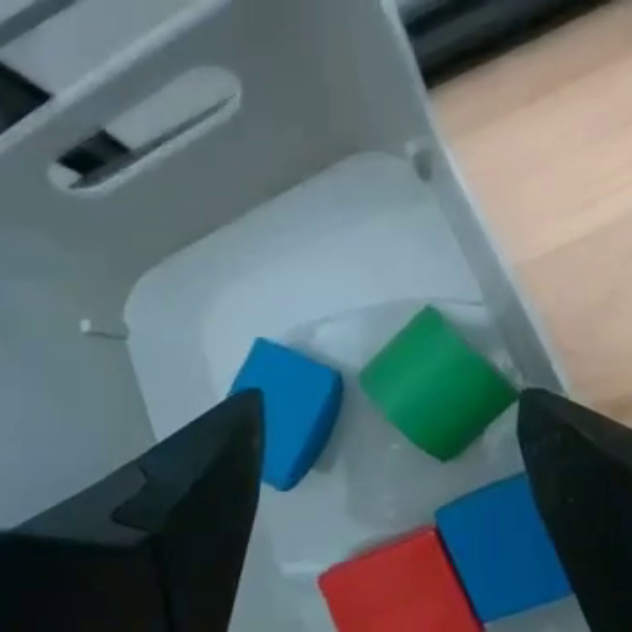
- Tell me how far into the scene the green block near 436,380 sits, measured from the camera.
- Its depth is about 15.1 cm.
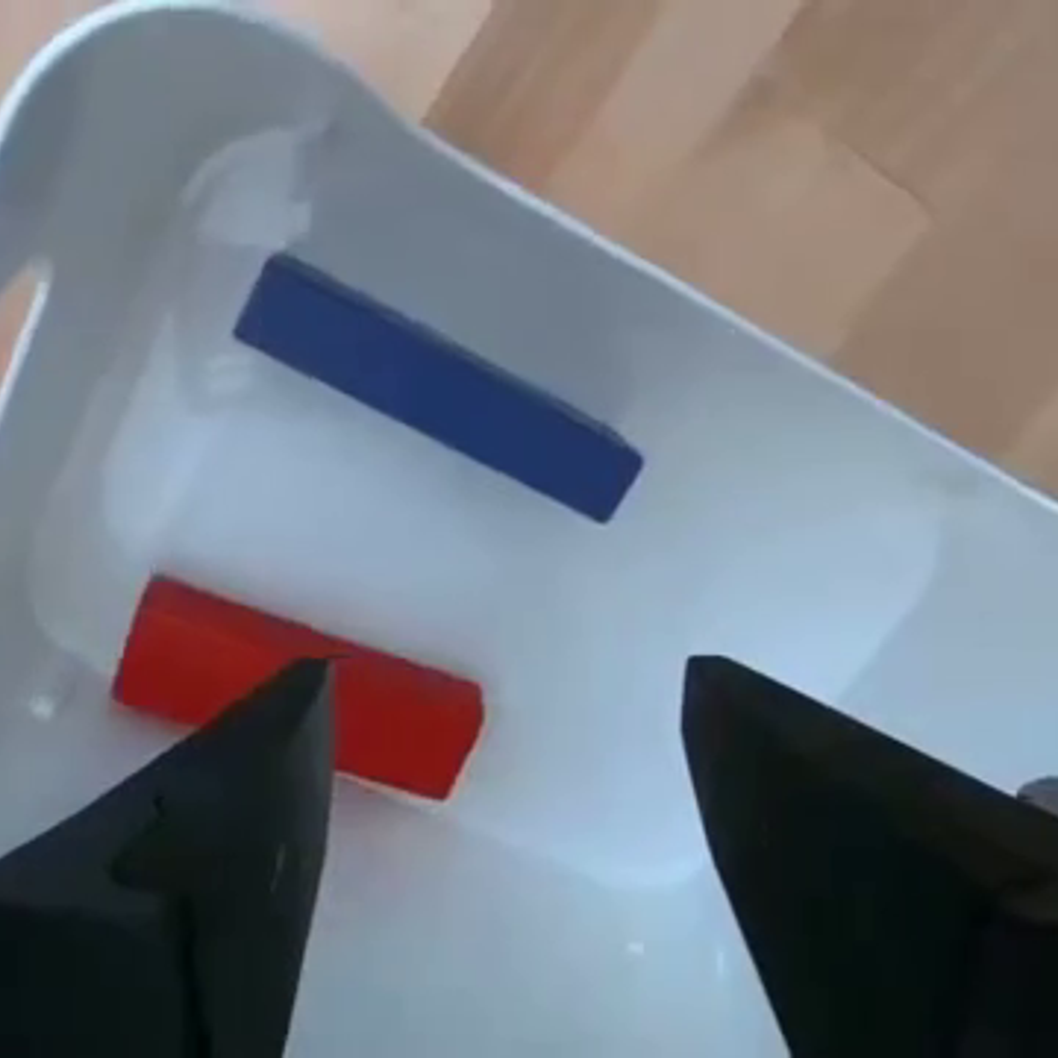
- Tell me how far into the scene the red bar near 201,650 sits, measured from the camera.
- Its depth is about 19.4 cm.
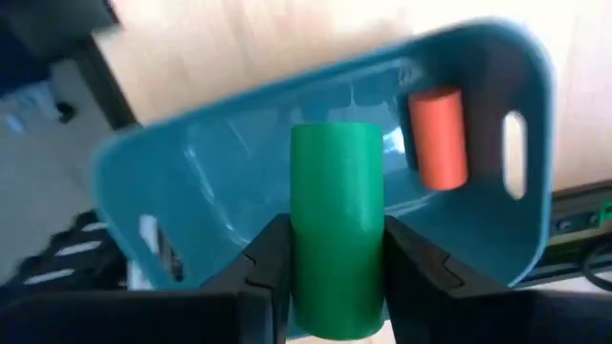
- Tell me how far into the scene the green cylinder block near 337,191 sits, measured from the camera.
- Its depth is about 8.2 cm.
